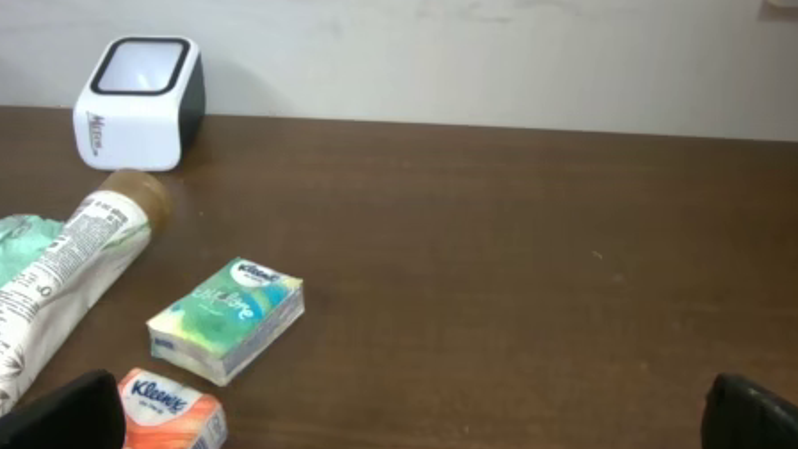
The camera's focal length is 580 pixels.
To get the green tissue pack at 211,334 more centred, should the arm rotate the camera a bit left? Yes.
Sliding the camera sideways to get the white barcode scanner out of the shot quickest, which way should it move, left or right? Right.
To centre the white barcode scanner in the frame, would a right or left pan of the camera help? Left.
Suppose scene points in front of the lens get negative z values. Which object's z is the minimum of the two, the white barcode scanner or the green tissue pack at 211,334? The white barcode scanner.
